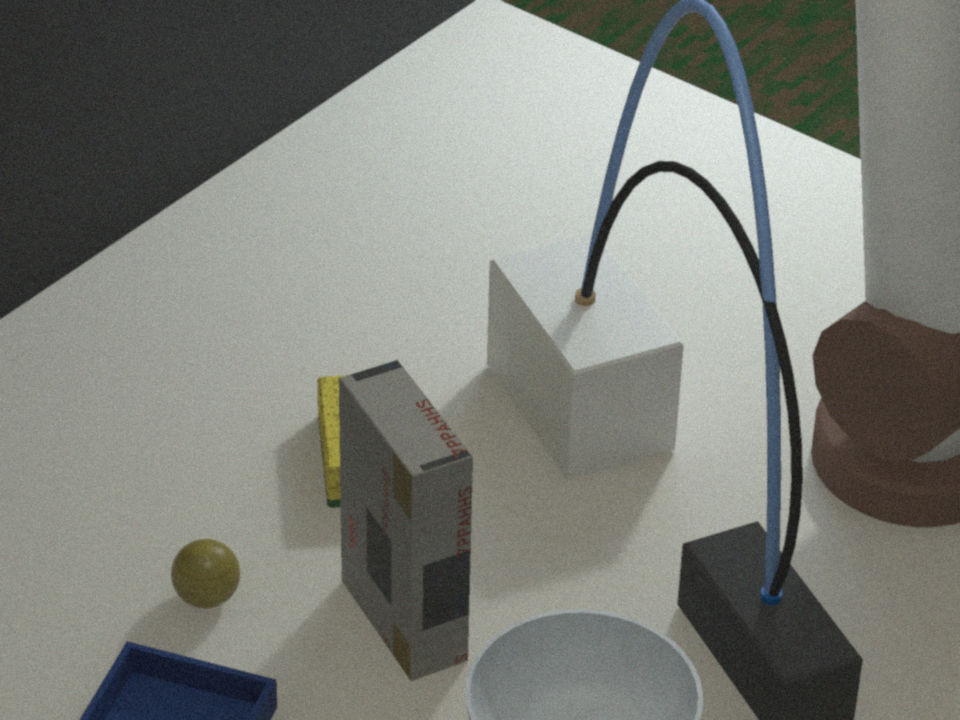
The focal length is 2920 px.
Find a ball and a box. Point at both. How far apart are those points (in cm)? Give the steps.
Ball: at (205, 573), depth: about 177.7 cm
Box: at (405, 518), depth: about 168.5 cm
Difference in the image plane: about 13.0 cm
Depth difference = 177.7 - 168.5 = 9.2 cm
Distance = sqrt(difference in the image plane^2 + depth difference^2) = sqrt(13.0^2 + 9.2^2) = 15.9 cm
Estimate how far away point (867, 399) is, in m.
1.841
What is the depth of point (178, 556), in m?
1.789
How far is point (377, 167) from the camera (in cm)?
216.7
